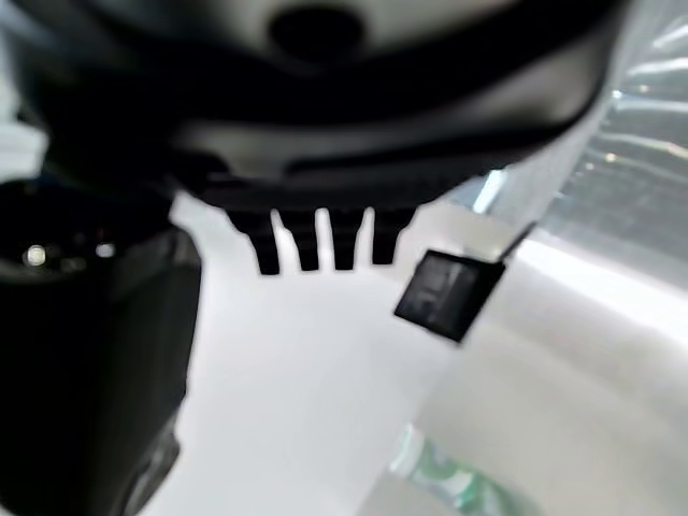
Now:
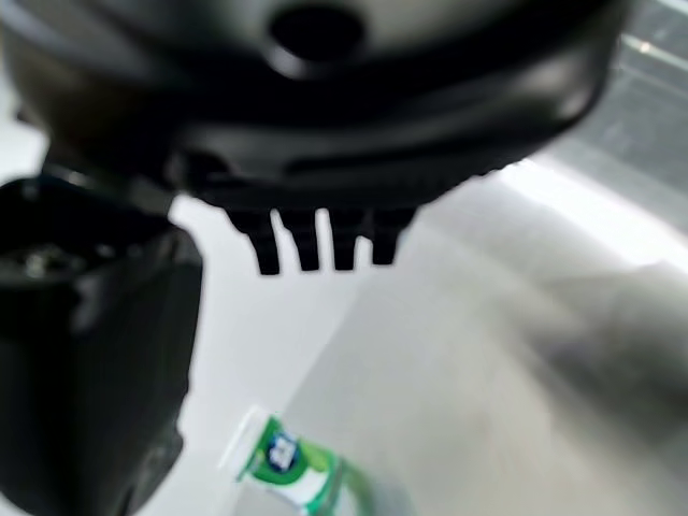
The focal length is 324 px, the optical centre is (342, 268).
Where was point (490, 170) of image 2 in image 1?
on the gripper
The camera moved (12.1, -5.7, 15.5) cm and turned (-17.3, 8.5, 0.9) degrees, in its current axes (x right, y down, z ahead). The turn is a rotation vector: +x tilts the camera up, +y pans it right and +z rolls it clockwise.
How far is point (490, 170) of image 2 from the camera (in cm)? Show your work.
Same point in image 1: it moves with the camera, so can't triangulate
Depth ≈ 6.5 cm
